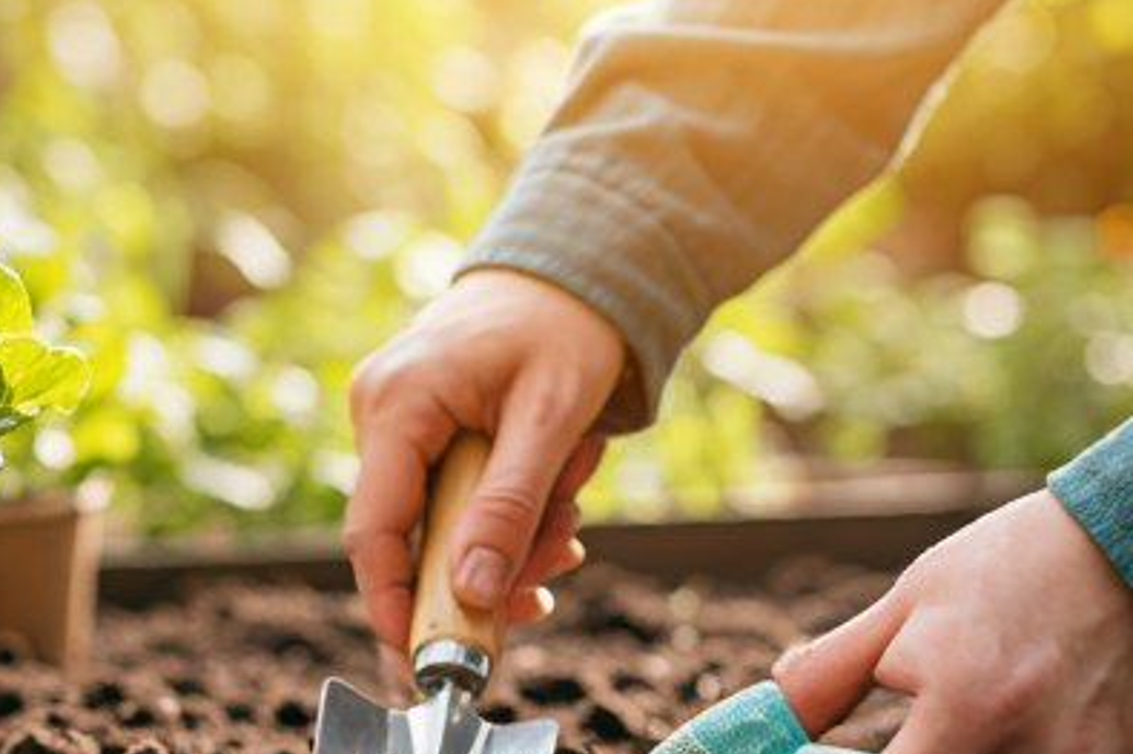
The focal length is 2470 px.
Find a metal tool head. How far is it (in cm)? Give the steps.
Location: (414, 738)
Edges: (316, 741), (555, 735)
Span in the image = √((555 - 316)² + (741 - 735)²) = 239 px
Physical span ≈ 10.0 cm
Distance = focal length · physical span / span in the image = 2470 · 10.0 / 239 = 103.3 cm
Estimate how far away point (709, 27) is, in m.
1.081
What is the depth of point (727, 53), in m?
1.070
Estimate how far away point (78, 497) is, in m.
1.345
